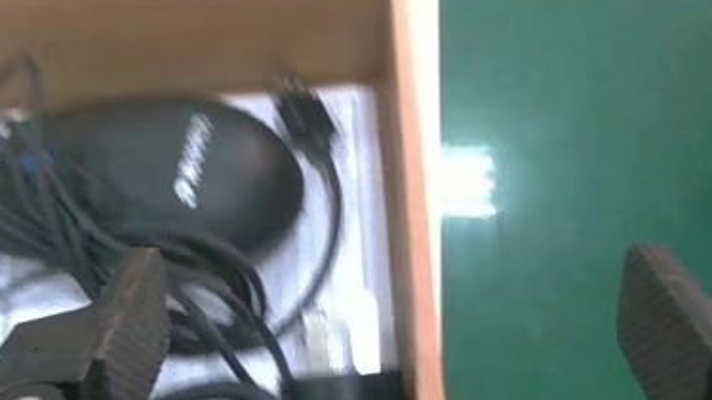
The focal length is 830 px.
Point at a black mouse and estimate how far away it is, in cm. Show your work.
Position in the image: (178, 166)
Edges: (9, 137), (303, 190)
Size in the image = √((303 - 9)² + (190 - 137)²) = 299 px
Real size ≈ 9.6 cm
Distance from the camera = focal length × real size / size in the image = 830 × 9.6 / 299 = 26.6 cm
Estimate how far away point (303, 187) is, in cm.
27.7
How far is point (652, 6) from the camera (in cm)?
101.8
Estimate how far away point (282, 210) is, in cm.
26.7
